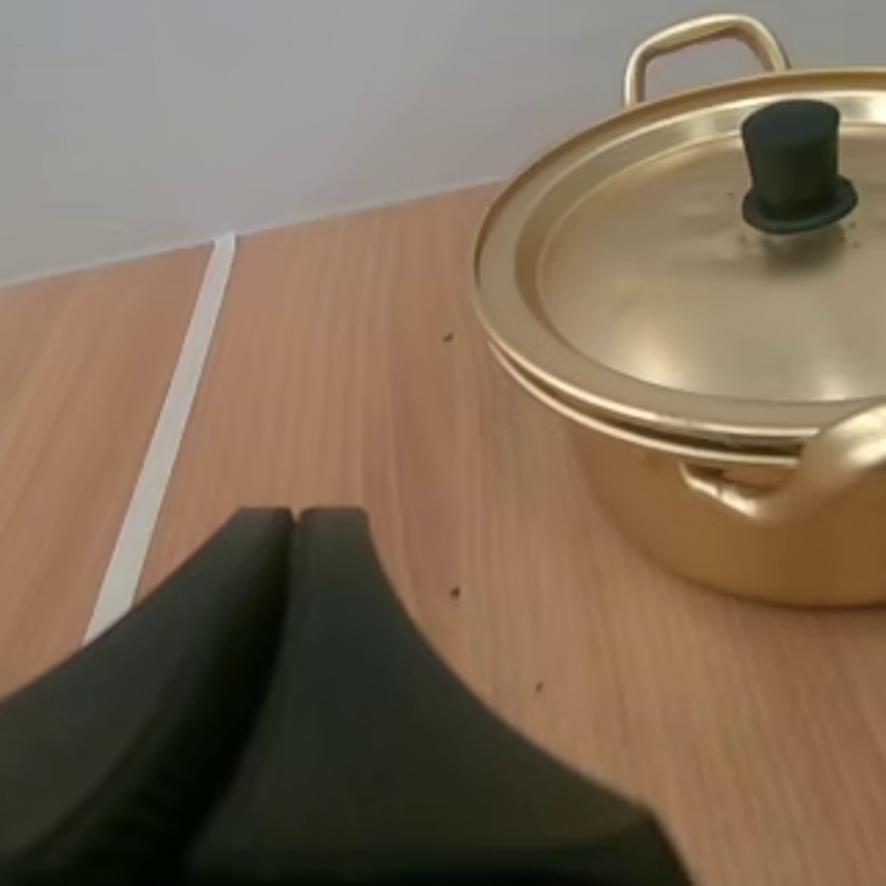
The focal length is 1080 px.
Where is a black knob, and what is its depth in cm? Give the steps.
Position in the image: (790, 166)
Opposite edges: (796, 100), (801, 232)
Size in pixels = √((801 − 796)² + (232 − 100)²) = 132 px
True size ≈ 3.2 cm
Depth = focal length × true size / size in pixels = 1080 × 3.2 / 132 = 26.2 cm
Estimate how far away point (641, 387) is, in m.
0.233
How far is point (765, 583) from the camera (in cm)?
25.4
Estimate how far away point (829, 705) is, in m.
0.238
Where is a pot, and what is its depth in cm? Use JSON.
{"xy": [818, 476], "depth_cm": 19.6}
